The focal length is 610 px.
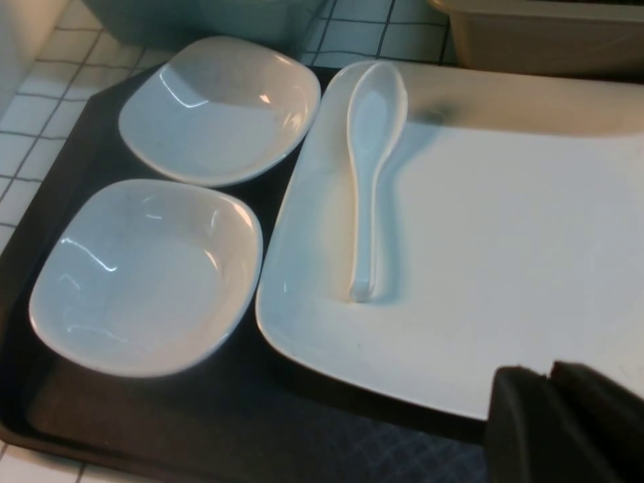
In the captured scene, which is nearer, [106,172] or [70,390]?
[70,390]

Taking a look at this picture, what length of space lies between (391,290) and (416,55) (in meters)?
0.21

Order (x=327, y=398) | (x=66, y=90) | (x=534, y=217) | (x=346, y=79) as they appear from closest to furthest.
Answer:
1. (x=327, y=398)
2. (x=534, y=217)
3. (x=346, y=79)
4. (x=66, y=90)

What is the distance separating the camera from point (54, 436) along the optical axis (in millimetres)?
334

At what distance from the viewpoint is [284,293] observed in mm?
357

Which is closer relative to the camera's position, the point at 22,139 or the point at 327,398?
the point at 327,398

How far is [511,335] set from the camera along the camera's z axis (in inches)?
13.36

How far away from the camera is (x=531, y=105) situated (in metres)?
0.42

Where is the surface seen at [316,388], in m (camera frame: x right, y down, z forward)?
(-0.003, 0.081, 0.335)

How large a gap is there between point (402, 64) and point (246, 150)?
0.413ft

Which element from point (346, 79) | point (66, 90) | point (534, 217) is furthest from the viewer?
point (66, 90)

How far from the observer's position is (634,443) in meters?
0.08

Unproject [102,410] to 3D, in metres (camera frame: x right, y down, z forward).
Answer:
(-0.123, 0.095, 0.340)

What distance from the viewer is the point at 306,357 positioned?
1.091 feet

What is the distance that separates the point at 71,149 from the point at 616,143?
0.36 metres

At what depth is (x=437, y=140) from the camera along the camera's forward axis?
0.42 meters

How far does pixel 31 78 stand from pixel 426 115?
32.1cm

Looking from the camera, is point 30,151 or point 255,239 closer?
point 255,239

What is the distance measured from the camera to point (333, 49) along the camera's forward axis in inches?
19.03

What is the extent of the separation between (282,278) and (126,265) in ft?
0.34

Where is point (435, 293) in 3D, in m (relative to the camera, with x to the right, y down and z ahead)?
(0.067, 0.031, 0.358)

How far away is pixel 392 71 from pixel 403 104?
2.3cm

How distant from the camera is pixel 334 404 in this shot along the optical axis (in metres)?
0.33
